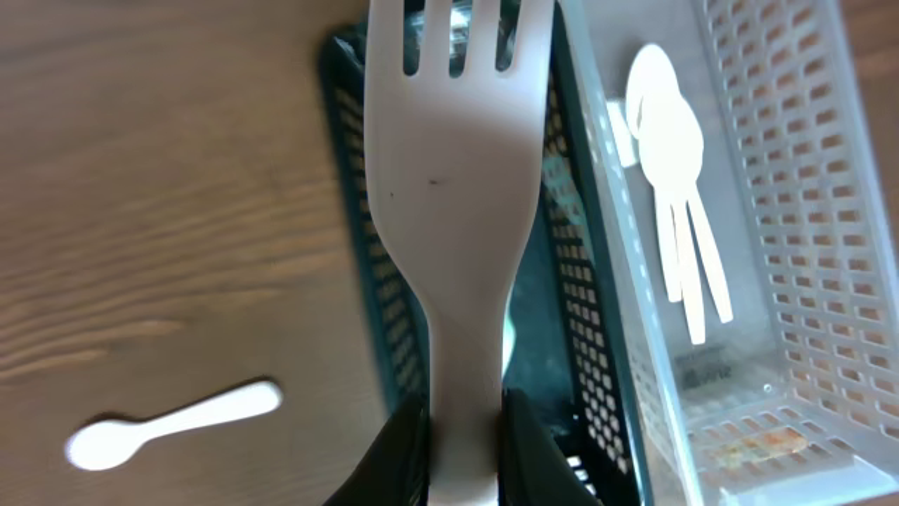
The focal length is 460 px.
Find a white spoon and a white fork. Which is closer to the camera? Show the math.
White spoon: pixel (101, 447), depth ≈ 32.6 cm
White fork: pixel (454, 128), depth ≈ 8.4 cm
Compare the depths: 8.4 < 32.6
Answer: white fork
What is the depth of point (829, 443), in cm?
27.5
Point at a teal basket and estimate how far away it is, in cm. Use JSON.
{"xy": [569, 367], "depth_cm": 31.5}
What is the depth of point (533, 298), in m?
0.318
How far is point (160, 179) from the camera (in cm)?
32.0
